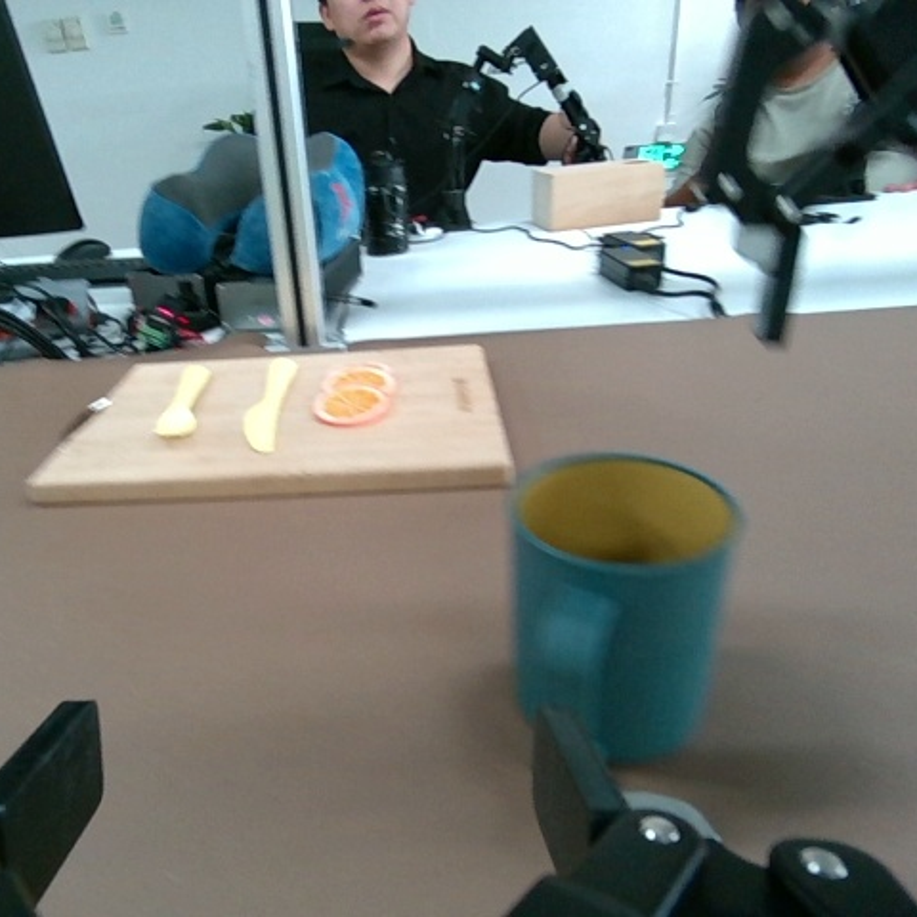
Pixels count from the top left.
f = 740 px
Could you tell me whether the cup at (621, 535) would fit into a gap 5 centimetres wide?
No
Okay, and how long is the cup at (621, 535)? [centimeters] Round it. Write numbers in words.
Twelve centimetres
